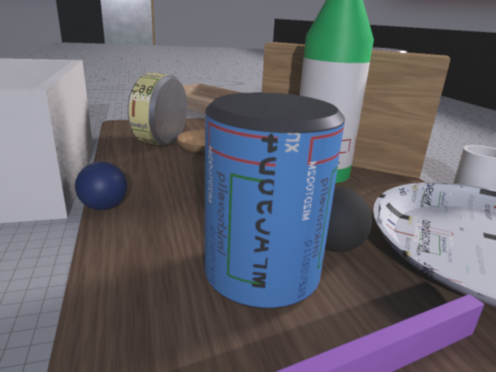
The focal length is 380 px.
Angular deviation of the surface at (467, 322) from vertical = 0 deg
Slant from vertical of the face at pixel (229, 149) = 0 deg
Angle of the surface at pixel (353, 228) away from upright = 14 deg
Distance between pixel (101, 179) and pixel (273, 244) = 16.2 centimetres
